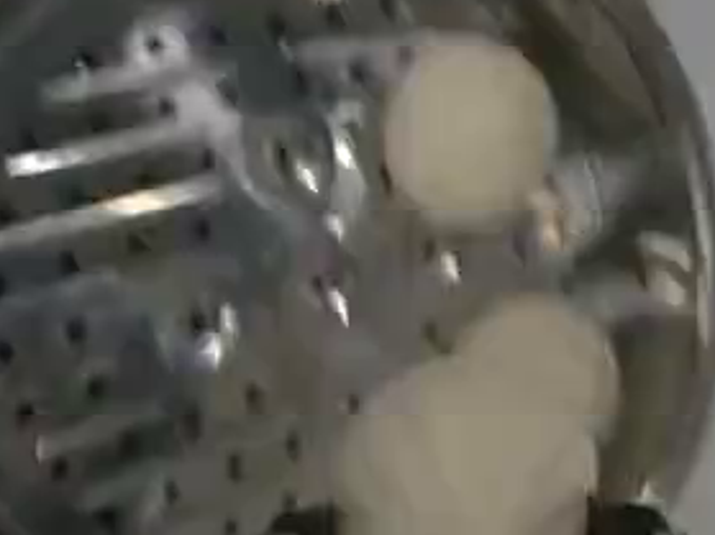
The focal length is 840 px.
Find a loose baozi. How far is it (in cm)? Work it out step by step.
Pixel: (470, 121)
Edge pixels: (470, 37), (470, 229)
Span in pixels = 229 - 37 = 192 px
Actual span ≈ 7.5 cm
Depth = focal length × actual span / span in pixels = 840 × 7.5 / 192 = 32.8 cm
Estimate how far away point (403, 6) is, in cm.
35.5
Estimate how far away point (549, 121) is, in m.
0.334
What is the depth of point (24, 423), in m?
0.294
